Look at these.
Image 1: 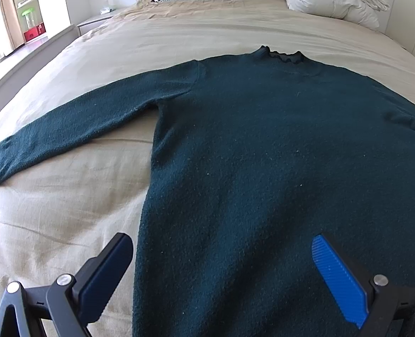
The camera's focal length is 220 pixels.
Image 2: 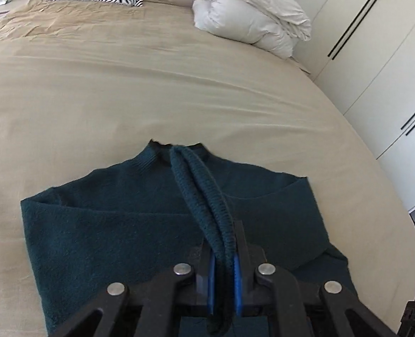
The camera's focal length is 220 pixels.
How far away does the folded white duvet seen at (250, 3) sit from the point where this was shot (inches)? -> 29.4
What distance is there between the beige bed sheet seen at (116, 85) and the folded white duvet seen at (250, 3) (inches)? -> 30.8
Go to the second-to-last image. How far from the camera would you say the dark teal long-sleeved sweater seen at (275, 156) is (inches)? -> 8.2
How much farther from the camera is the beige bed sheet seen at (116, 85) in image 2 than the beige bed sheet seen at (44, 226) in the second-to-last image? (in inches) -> 7.7
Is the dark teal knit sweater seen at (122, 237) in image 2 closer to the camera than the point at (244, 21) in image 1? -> yes
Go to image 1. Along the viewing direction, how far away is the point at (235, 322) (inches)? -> 4.6
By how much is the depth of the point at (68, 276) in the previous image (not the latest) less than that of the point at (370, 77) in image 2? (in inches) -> 40.3
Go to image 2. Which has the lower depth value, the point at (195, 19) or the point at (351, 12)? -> point at (195, 19)
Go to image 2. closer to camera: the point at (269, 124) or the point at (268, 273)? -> point at (268, 273)
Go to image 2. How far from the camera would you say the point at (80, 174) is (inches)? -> 9.2
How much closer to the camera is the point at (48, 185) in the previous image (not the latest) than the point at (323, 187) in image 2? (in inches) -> 8.6
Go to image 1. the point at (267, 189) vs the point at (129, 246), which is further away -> point at (267, 189)
